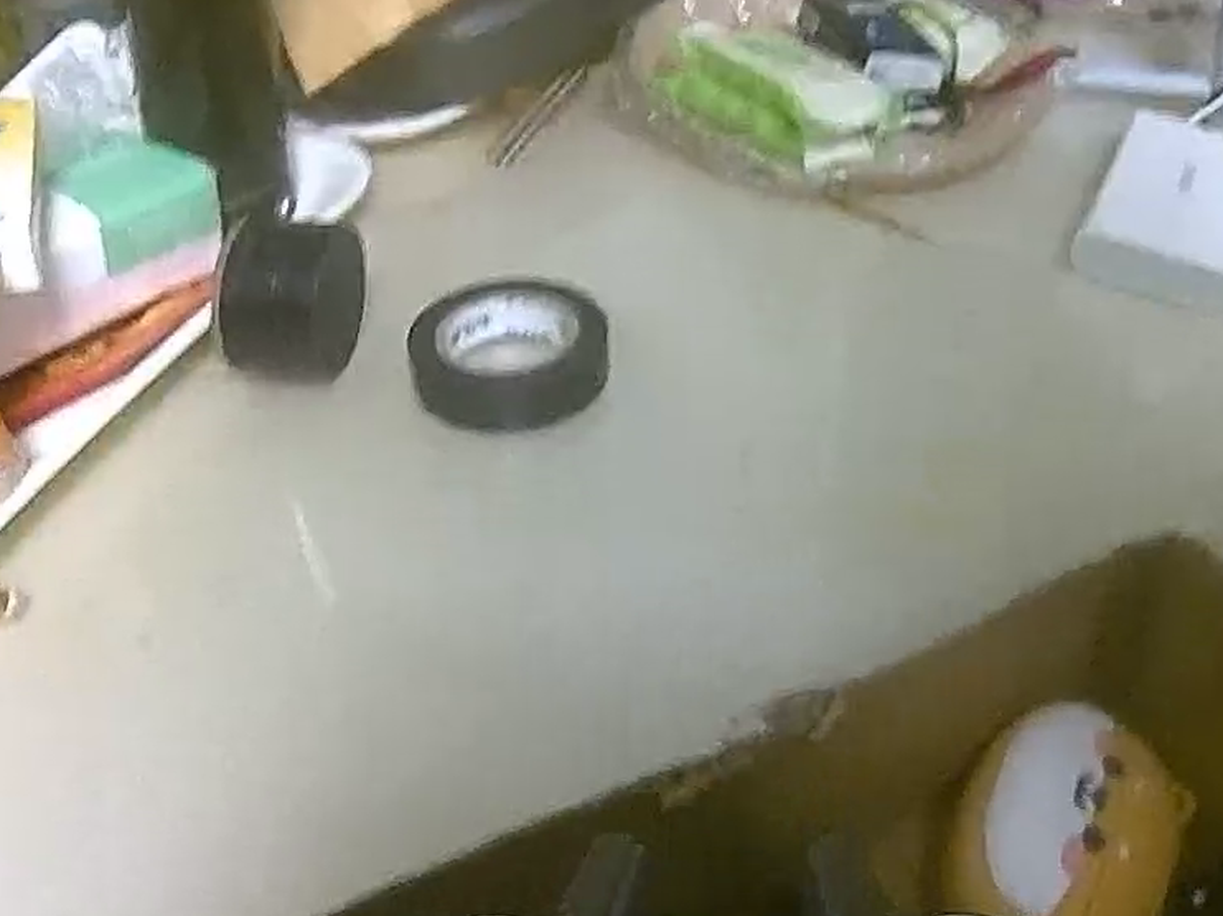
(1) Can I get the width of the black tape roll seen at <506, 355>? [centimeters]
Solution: 7 centimeters
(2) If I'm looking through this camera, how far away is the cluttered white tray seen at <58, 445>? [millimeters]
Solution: 371 millimeters
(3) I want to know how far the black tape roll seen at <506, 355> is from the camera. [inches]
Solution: 17 inches
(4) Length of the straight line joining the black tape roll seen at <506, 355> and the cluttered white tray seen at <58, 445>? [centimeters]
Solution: 17 centimeters
